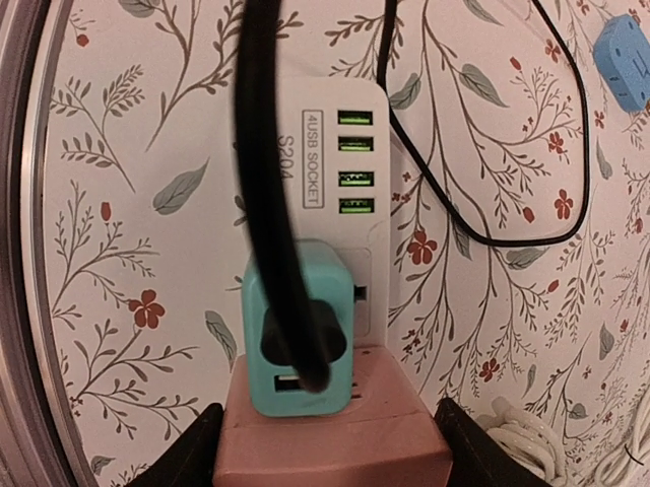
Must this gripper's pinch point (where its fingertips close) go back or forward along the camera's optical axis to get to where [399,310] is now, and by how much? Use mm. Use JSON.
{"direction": "forward", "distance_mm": 68}

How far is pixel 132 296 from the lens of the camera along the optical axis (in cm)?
14.2

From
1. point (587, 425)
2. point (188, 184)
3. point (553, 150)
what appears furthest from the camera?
point (587, 425)

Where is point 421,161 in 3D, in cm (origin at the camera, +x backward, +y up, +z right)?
(-15.2, 3.6, 4.4)

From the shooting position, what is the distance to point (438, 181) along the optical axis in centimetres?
15.5

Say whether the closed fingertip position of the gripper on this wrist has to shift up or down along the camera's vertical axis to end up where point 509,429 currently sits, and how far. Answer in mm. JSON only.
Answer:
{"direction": "down", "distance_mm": 56}

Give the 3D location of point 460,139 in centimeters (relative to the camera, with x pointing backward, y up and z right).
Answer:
(-15.3, 4.9, 6.4)

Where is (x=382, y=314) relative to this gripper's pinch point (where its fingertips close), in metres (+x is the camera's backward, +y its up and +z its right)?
(-0.034, 0.026, 0.020)

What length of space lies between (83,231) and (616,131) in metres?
0.318

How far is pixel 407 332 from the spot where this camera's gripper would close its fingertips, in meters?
0.081

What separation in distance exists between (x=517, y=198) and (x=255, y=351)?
0.153 metres

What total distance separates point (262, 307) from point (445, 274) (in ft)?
0.374

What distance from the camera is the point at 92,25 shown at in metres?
0.119

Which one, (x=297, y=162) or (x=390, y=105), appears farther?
(x=390, y=105)

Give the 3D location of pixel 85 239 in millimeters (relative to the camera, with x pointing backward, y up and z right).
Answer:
(-135, 1, -112)

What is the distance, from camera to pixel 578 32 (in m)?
0.154

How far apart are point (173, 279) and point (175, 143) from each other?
6.0 centimetres

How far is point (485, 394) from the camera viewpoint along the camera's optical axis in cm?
17.9

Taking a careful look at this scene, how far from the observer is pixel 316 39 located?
5.40 inches

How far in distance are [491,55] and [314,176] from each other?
0.121 meters

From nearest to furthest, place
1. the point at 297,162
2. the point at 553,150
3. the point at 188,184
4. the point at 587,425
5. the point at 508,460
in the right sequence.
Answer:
the point at 508,460, the point at 297,162, the point at 188,184, the point at 553,150, the point at 587,425

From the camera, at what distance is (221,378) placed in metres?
0.154

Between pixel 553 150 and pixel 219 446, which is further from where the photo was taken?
pixel 553 150

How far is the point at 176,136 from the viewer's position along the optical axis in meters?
0.135

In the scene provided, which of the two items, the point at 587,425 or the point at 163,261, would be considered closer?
the point at 163,261

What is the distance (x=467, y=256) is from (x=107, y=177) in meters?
0.175

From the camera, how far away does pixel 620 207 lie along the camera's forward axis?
176 mm
